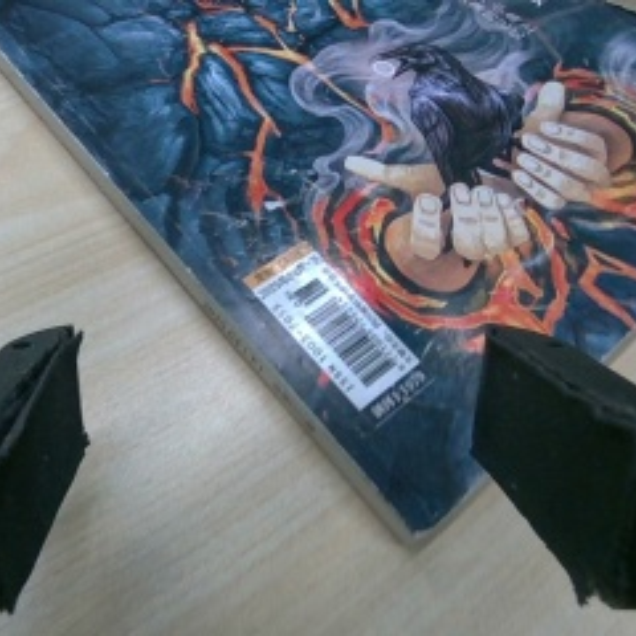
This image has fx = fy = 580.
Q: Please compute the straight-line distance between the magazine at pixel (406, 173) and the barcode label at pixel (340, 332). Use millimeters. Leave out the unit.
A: 54
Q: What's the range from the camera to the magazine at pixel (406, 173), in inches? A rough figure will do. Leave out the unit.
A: 6
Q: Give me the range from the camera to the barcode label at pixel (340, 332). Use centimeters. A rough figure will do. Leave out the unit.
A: 14
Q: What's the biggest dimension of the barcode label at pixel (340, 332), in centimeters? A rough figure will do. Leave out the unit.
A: 4
